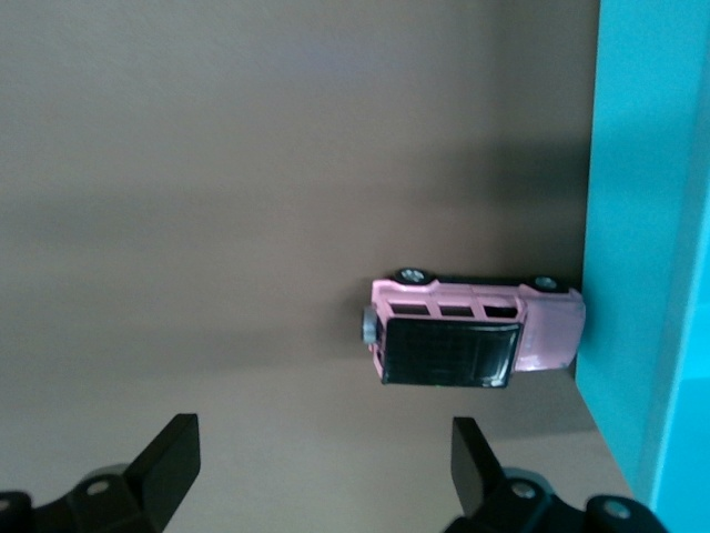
how much up/down does the arm need to go, in the gripper's frame, to face the pink jeep toy near (x=477, y=327) straight on
Write numbers in words.
up three centimetres

From the wrist camera view, how far is the turquoise bin near (x=643, y=222) from the fingertips? Write numbers in words.
fourteen centimetres

Teleop check — nudging the hand 4 centimetres forward, would it still be short of the pink jeep toy near (x=477, y=327)?
nope

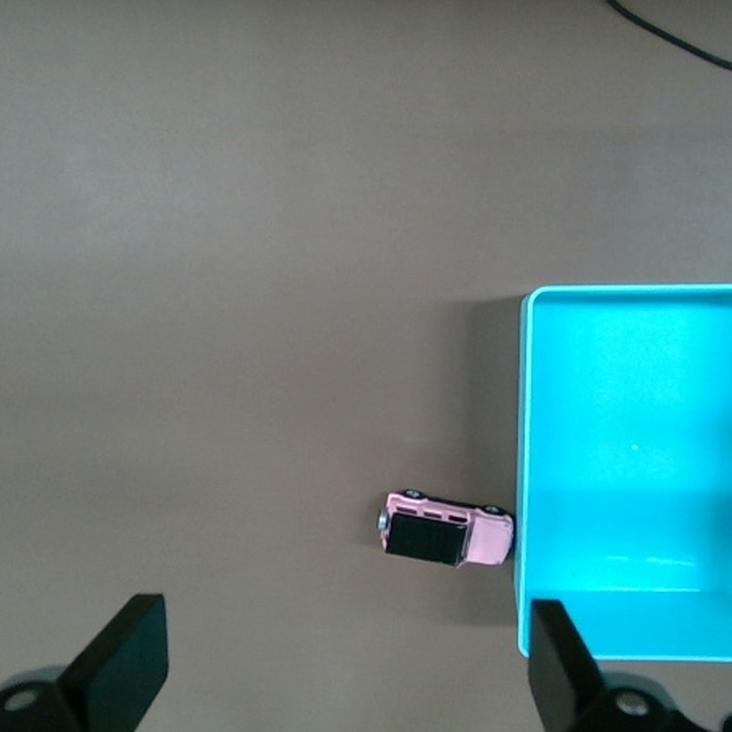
From the wrist camera view, how far is the toy from the fingertips? Write numbers in words.
thirty-eight centimetres

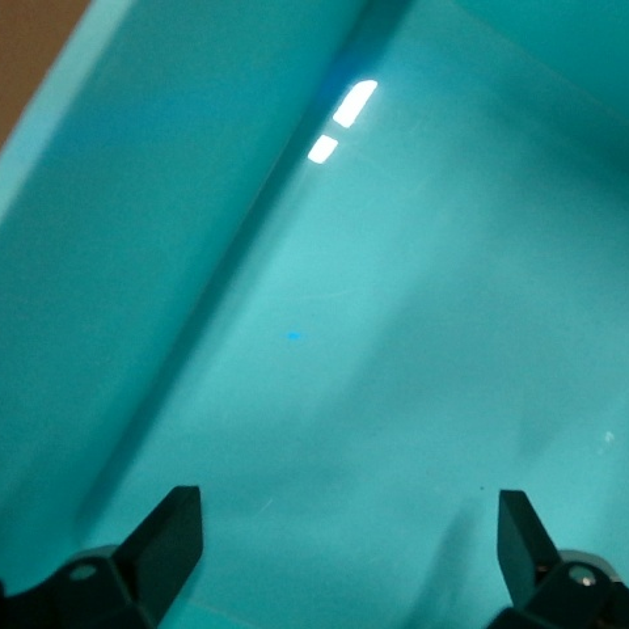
From the wrist camera view, how far is the bin near (x=397, y=315) from the fingertips? Write numbers in words.
six centimetres

